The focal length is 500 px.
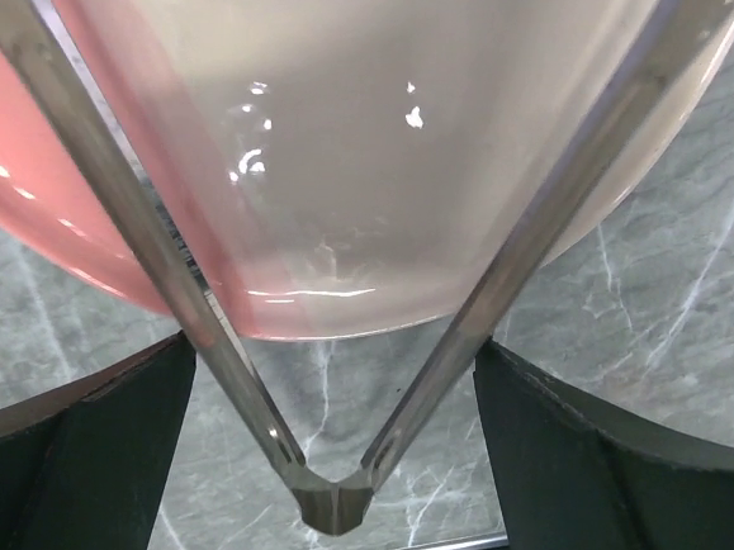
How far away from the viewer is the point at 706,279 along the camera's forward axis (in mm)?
178

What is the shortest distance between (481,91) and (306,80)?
45 millimetres

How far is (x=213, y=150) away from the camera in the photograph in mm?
135

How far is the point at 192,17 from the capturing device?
0.381ft

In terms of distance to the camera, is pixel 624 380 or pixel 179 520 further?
pixel 179 520

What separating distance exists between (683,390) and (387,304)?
14.6 cm

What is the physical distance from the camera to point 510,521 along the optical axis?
0.115 m

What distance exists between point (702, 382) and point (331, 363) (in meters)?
0.158

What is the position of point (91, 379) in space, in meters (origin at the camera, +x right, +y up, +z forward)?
(-0.059, -0.022, 0.103)

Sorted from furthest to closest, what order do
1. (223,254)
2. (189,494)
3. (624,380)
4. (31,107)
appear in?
(189,494), (624,380), (223,254), (31,107)

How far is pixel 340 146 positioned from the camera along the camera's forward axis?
0.136 metres

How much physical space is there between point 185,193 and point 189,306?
34 millimetres

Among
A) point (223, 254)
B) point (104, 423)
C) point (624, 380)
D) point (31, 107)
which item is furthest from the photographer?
point (624, 380)

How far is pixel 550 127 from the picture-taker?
0.442 ft

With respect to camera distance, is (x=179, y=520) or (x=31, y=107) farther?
(x=179, y=520)

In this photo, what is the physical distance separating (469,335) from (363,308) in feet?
0.126

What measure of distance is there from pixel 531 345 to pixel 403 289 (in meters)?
0.066

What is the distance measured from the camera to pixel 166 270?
0.406ft

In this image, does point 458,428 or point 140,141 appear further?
point 458,428

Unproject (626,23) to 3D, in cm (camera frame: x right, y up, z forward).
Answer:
(6.2, 6.0, 12.0)

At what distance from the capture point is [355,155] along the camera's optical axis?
0.452ft

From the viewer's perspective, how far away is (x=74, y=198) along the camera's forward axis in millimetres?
138

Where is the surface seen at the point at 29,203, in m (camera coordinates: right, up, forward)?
(-0.095, 0.020, 0.137)
